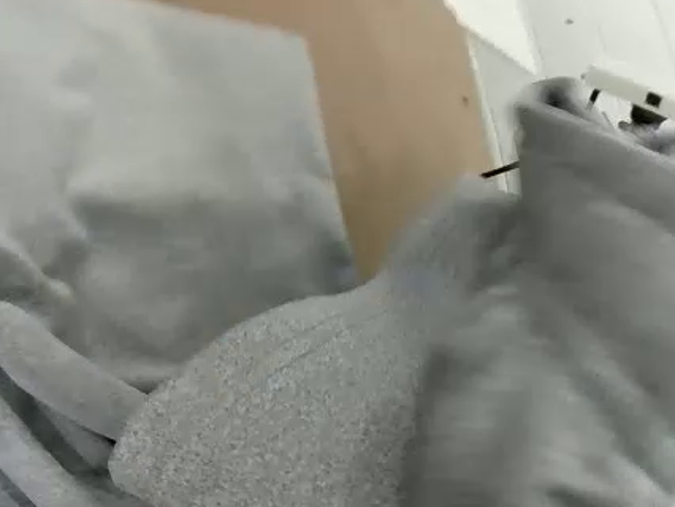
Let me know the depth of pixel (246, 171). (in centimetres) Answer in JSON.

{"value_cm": 33.1}

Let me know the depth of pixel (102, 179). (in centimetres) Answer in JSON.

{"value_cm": 24.6}

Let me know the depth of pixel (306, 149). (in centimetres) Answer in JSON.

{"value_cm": 38.5}

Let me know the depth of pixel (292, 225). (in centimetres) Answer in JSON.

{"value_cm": 35.8}

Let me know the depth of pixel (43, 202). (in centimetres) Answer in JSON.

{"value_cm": 21.9}

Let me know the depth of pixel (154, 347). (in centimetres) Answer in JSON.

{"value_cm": 25.5}

